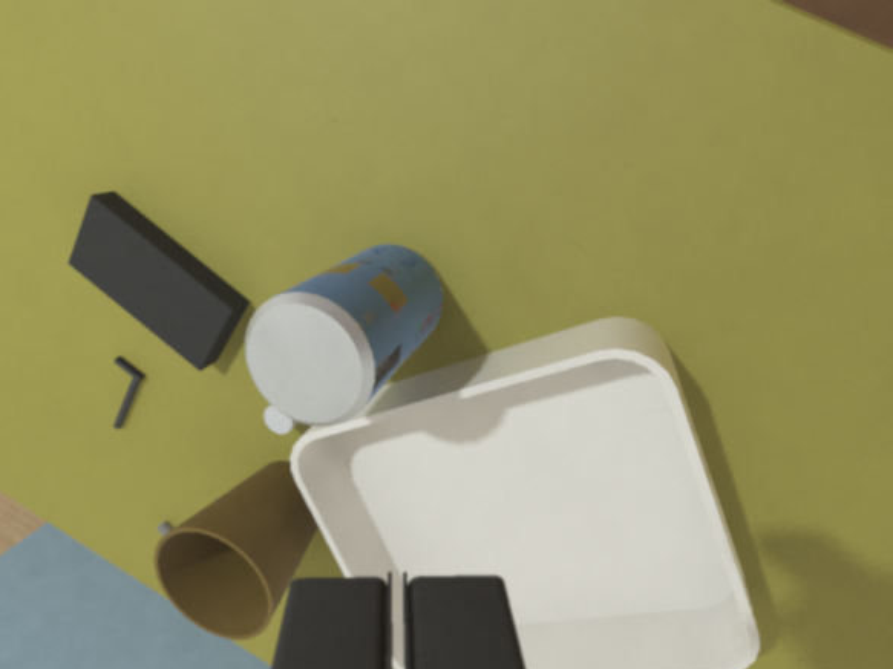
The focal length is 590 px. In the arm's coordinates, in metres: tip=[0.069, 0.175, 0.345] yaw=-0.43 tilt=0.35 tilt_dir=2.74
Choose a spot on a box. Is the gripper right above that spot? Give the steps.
Box: pixel (157, 279)
Going straight down, the gripper lands at: (564, 244)
Offset right in the picture ≈ -0.265 m
Offset up in the picture ≈ -0.034 m
Picture right, in the arm's axes = (cos(yaw), sin(yaw)) = (cos(-0.43), sin(-0.43)) = (0.909, -0.417)
Picture up, in the arm's axes = (-sin(yaw), cos(yaw)) = (0.417, 0.909)
Move = offset right · picture right + offset up · picture up = -0.265 · (0.909, -0.417) + (-0.034) · (0.417, 0.909) = (-0.255, 0.080) m
Target = tip + move = (0.069, 0.175) + (-0.255, 0.080) = (-0.186, 0.255) m
Length of the move = √((-0.255)² + 0.080²) = 0.267 m
Lined up (within 0.02 m)? 0.267 ≥ 0.02, so no
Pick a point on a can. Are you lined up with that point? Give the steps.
Can: pixel (342, 334)
Going straight down, the gripper lands at: (564, 244)
Offset right in the picture ≈ -0.081 m
Offset up in the picture ≈ -0.021 m
Picture right, in the arm's axes = (cos(yaw), sin(yaw)) = (cos(-0.43), sin(-0.43)) = (0.909, -0.417)
Picture up, in the arm's axes = (-sin(yaw), cos(yaw)) = (0.417, 0.909)
Move = offset right · picture right + offset up · picture up = -0.081 · (0.909, -0.417) + (-0.021) · (0.417, 0.909) = (-0.082, 0.015) m
Target = tip + move = (0.069, 0.175) + (-0.082, 0.015) = (-0.013, 0.190) m
Length of the move = √((-0.082)² + 0.015²) = 0.083 m
Lined up (within 0.02 m)? 0.083 ≥ 0.02, so no
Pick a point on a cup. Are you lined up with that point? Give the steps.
Cup: pixel (221, 573)
Going straight down, the gripper lands at: (564, 244)
Offset right in the picture ≈ -0.212 m
Offset up in the picture ≈ -0.236 m
Picture right, in the arm's axes = (cos(yaw), sin(yaw)) = (cos(-0.43), sin(-0.43)) = (0.909, -0.417)
Picture up, in the arm's axes = (-sin(yaw), cos(yaw)) = (0.417, 0.909)
Move = offset right · picture right + offset up · picture up = -0.212 · (0.909, -0.417) + (-0.236) · (0.417, 0.909) = (-0.291, -0.126) m
Target = tip + move = (0.069, 0.175) + (-0.291, -0.126) = (-0.222, 0.049) m
Length of the move = √((-0.291)² + (-0.126)²) = 0.317 m
Lined up (within 0.02 m)? 0.317 ≥ 0.02, so no
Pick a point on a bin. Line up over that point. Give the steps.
Bin: pixel (546, 504)
Going straight down, the gripper lands at: (564, 244)
Offset right in the picture ≈ 0.005 m, ignoring height (the point only appears left of the landing spot because of the viewpoint)
Offset up in the picture ≈ -0.170 m
Picture right, in the arm's axes = (cos(yaw), sin(yaw)) = (cos(-0.43), sin(-0.43)) = (0.909, -0.417)
Picture up, in the arm's axes = (-sin(yaw), cos(yaw)) = (0.417, 0.909)
Move = offset right · picture right + offset up · picture up = 0.005 · (0.909, -0.417) + (-0.170) · (0.417, 0.909) = (-0.066, -0.157) m
Target = tip + move = (0.069, 0.175) + (-0.066, -0.157) = (0.003, 0.018) m
Length of the move = √((-0.066)² + (-0.157)²) = 0.170 m
Lined up to begin with (within 0.02 m)? 0.170 ≥ 0.02, so no
